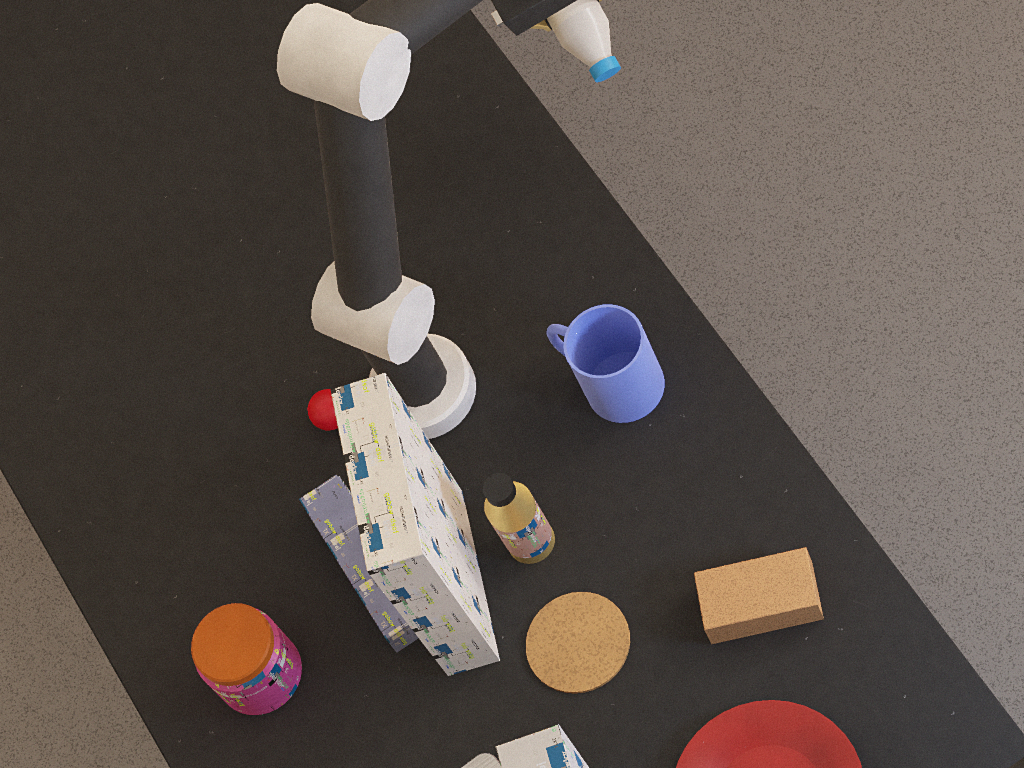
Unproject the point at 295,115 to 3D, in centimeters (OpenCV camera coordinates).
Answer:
(-23.9, -29.7, 310.9)

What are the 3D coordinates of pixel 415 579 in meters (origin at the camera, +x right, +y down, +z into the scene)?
(-0.088, 0.178, 2.564)

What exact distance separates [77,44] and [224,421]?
0.541 m

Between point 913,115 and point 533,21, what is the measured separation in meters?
1.224

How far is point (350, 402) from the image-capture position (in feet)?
8.553

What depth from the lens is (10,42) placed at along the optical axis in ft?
10.666

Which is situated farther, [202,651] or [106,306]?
[106,306]

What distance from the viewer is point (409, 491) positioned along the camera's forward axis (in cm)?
255.2

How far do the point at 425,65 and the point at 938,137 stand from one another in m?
1.016

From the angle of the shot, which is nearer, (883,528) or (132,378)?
(132,378)

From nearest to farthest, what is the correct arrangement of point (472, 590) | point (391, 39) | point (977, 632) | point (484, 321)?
1. point (391, 39)
2. point (472, 590)
3. point (484, 321)
4. point (977, 632)

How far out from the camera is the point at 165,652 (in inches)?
112.63

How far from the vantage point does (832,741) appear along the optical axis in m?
2.632

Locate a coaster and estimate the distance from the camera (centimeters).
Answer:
[577, 642], 275.1 centimeters

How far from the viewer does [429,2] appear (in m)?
2.527

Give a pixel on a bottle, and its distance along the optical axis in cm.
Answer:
(517, 519), 271.6 cm

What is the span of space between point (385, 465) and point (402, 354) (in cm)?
19.5

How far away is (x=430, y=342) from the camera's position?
2.841m

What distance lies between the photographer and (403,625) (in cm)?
276.5
